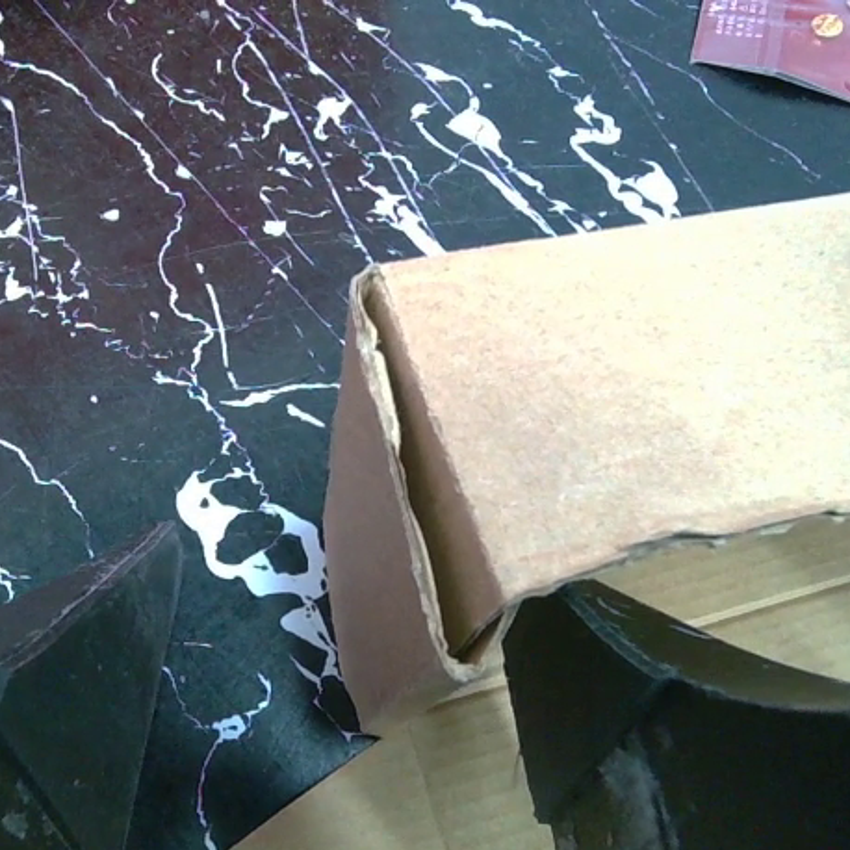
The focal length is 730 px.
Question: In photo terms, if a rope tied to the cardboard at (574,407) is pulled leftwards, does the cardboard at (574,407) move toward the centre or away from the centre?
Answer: toward the centre

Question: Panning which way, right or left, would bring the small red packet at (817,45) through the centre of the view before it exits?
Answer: right

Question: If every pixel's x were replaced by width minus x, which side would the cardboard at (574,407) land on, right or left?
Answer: left

